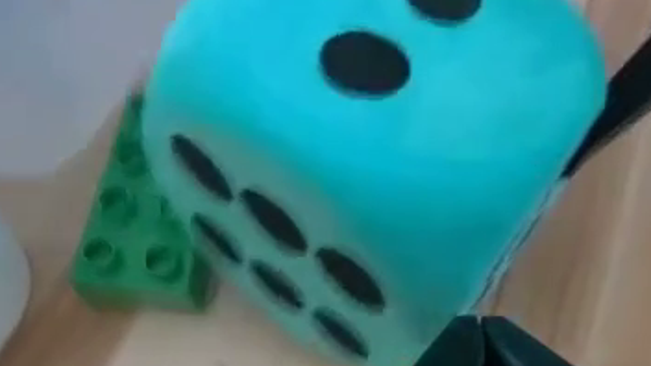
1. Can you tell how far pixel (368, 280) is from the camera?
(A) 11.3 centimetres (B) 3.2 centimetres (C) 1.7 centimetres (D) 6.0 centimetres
A
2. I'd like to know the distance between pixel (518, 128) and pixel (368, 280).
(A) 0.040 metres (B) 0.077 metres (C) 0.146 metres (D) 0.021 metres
A
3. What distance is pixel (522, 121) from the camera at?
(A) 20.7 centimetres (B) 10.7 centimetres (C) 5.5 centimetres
B
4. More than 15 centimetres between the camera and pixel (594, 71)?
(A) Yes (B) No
B
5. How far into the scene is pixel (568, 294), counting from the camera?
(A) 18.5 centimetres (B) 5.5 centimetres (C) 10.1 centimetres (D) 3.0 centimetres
A
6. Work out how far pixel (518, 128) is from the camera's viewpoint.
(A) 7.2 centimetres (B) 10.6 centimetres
B
